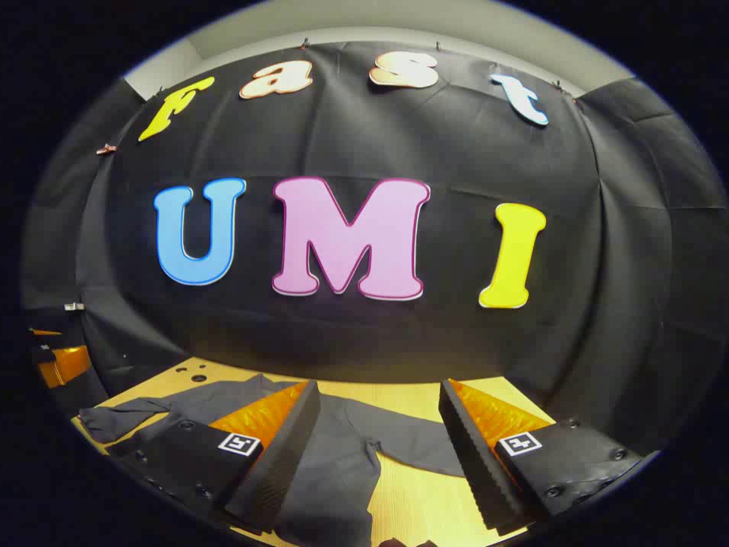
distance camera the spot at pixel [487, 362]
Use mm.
Roughly 652 millimeters.
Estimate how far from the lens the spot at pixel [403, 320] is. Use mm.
It's roughly 606 millimeters from the lens.
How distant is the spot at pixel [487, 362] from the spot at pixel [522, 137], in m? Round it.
Somewhere around 0.81 meters.
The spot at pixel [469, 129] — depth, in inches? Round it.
About 20 inches from the camera.
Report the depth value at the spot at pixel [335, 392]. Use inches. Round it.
Close to 25 inches.
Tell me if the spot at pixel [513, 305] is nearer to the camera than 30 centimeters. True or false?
False
